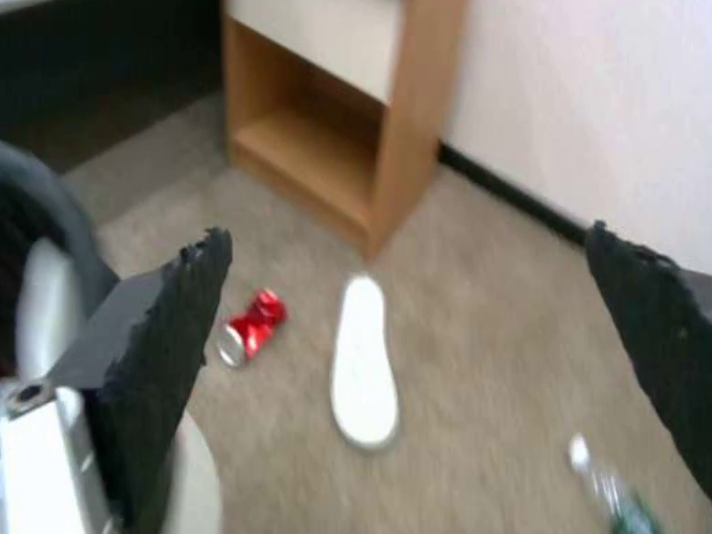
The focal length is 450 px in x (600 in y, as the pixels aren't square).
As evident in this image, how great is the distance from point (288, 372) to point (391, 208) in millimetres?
347

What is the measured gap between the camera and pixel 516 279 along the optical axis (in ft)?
3.260

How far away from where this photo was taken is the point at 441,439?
2.407 feet

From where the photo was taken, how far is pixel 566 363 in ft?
2.858

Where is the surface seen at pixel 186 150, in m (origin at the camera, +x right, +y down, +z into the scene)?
(-0.409, -0.214, 1.093)

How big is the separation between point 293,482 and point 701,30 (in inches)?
36.37

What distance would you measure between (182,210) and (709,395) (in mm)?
991

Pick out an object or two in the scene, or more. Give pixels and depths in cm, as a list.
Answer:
- crushed red can (250, 327): 76.3 cm

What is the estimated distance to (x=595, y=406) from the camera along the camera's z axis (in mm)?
818

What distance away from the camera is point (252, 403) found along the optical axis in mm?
724

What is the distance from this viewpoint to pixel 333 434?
710 millimetres

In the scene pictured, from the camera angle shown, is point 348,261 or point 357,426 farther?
point 348,261

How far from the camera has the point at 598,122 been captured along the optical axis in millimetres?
944

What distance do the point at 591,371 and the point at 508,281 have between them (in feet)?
0.709

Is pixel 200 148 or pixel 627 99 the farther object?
pixel 200 148

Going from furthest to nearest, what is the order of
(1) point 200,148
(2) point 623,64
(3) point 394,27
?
(1) point 200,148
(2) point 623,64
(3) point 394,27

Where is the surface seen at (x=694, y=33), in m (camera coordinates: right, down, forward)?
(0.627, -0.325, 0.788)

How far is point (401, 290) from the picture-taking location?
0.920 metres
